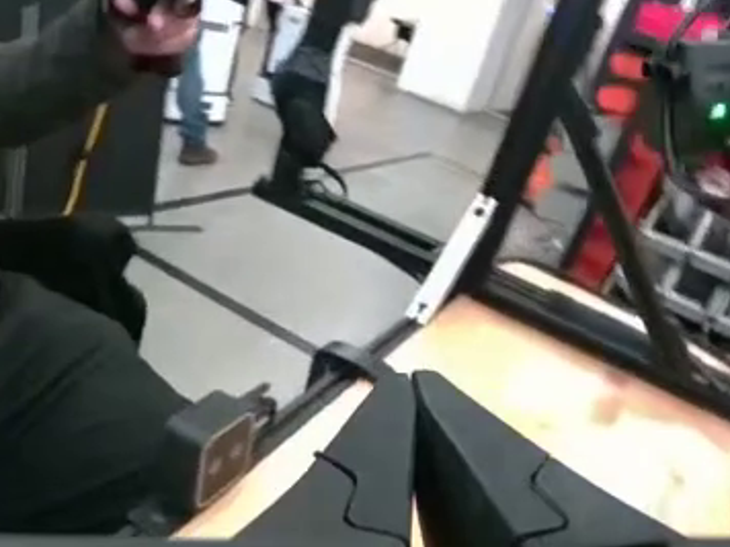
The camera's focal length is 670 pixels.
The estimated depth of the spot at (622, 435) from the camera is 53.4 cm.
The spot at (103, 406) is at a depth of 65.4 cm.
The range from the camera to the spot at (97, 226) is 84.5 cm.
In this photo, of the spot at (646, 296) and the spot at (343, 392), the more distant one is the spot at (646, 296).
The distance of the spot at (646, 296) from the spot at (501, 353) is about 15.1 cm.
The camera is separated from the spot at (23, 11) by 166.5 cm.
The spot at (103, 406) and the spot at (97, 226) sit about 28.4 cm from each other.
